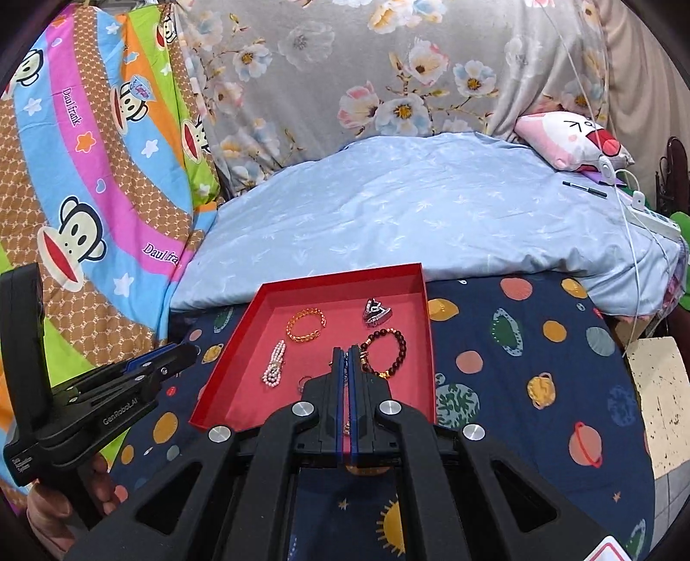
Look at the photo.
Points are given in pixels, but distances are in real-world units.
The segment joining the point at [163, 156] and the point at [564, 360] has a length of 106 centimeters.
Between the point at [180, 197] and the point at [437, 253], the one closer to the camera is the point at [437, 253].
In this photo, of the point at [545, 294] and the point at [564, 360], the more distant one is the point at [545, 294].
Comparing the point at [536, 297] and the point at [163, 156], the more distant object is the point at [163, 156].
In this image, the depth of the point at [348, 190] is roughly 69 centimeters.
